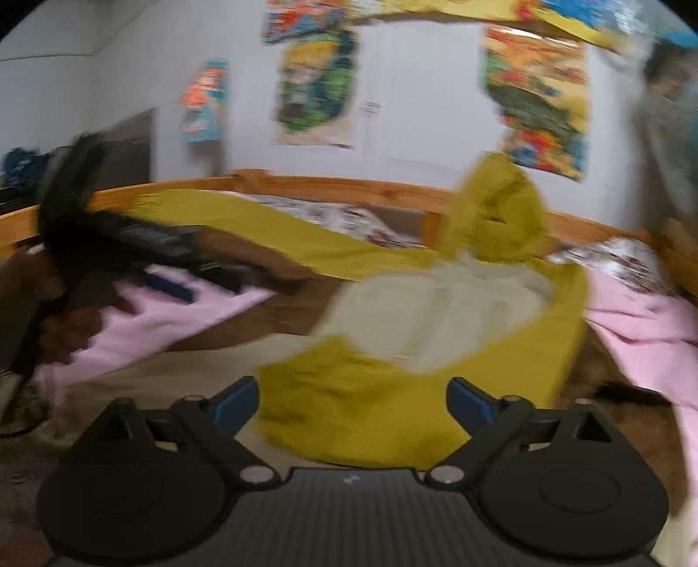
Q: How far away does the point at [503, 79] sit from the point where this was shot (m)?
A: 0.548
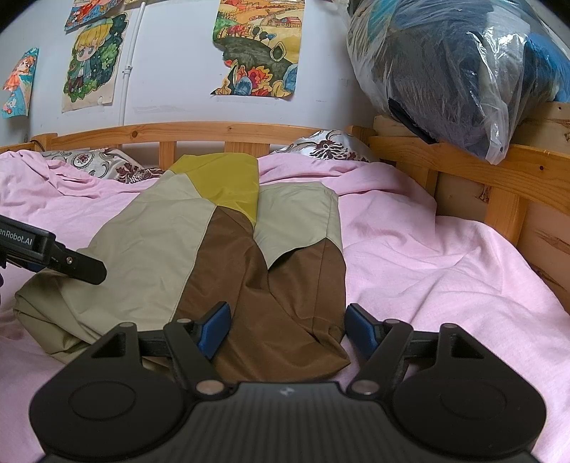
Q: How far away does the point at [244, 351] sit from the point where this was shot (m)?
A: 0.117
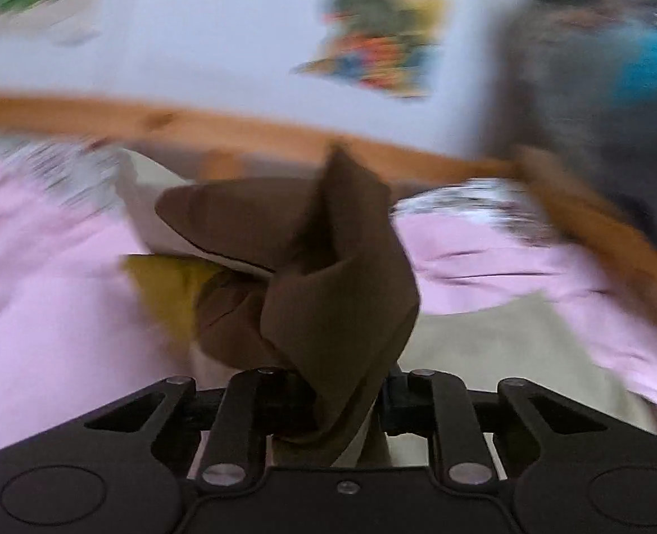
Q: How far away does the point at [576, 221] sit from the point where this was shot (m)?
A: 0.614
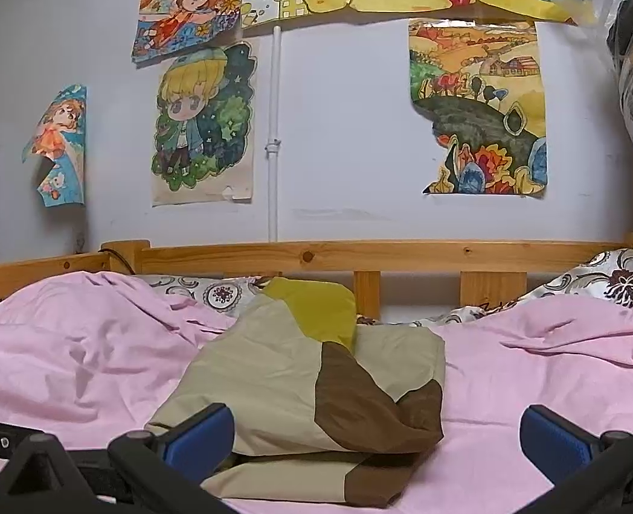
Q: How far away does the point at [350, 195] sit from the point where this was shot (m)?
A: 0.859
